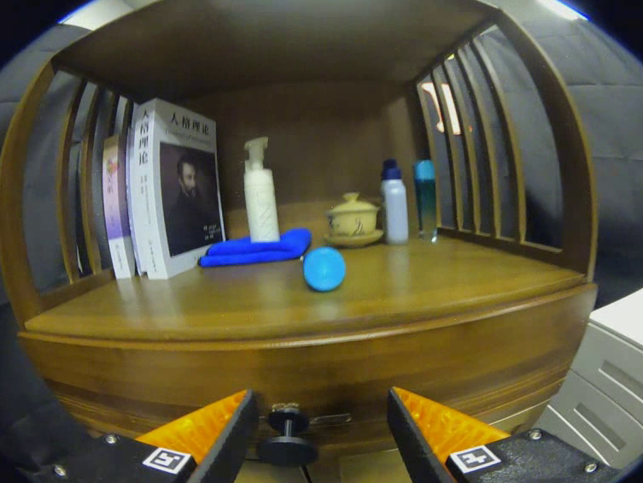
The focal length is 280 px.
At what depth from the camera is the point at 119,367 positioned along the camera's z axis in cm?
13.7

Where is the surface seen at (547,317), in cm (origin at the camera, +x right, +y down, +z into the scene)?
(17.0, 5.8, 15.1)

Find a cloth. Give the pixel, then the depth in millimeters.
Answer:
[258, 250], 342 millimeters

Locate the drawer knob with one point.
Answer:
(288, 438)

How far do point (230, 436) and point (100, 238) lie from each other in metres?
0.36

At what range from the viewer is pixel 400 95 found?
0.47 m

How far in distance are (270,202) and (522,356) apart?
1.184ft

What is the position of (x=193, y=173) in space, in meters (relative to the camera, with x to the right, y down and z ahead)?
(-0.182, -0.116, 0.363)

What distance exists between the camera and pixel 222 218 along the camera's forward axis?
47.8 cm

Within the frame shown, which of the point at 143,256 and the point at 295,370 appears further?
the point at 143,256

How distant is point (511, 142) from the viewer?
239 mm

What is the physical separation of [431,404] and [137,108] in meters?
0.46

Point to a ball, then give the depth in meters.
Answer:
(324, 268), 0.202 meters

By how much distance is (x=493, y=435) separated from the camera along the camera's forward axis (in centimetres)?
6.5

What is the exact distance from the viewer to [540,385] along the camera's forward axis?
152mm

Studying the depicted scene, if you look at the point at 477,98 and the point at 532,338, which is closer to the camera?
the point at 532,338

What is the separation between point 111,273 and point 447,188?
547mm

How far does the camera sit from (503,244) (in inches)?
11.26

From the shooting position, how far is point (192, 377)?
0.455 feet

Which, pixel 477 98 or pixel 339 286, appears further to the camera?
pixel 477 98
